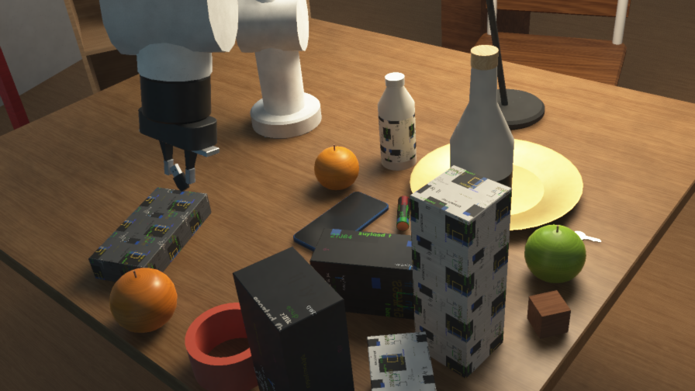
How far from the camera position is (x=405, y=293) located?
0.833m

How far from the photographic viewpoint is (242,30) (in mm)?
1164

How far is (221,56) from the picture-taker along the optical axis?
1.610 m

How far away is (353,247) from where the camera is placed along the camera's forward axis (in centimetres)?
85.4

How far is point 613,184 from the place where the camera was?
105.7 centimetres

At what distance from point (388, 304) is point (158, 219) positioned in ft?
1.240

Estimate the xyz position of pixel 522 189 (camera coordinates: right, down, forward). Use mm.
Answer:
(266, -9, 1058)

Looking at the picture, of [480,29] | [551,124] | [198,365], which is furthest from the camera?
[480,29]

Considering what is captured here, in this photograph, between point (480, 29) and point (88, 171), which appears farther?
point (480, 29)

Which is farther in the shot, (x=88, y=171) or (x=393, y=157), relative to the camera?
(x=88, y=171)

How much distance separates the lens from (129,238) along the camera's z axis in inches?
38.66

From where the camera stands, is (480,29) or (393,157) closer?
(393,157)

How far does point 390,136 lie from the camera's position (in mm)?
1107

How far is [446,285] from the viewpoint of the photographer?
719mm

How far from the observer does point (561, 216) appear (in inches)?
38.24

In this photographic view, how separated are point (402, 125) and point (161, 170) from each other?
42.7 centimetres

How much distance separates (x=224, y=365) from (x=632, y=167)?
2.319 feet

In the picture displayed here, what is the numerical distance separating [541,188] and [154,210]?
1.915 feet

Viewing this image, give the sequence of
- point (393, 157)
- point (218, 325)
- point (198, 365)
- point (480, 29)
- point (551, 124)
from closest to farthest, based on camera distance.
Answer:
1. point (198, 365)
2. point (218, 325)
3. point (393, 157)
4. point (551, 124)
5. point (480, 29)

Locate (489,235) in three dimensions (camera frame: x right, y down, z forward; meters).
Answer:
(0.140, 0.040, 0.690)

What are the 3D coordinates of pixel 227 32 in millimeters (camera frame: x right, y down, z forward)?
(-123, -168, 715)

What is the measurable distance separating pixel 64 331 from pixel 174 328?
1.197 metres

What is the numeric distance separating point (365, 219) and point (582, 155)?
385mm
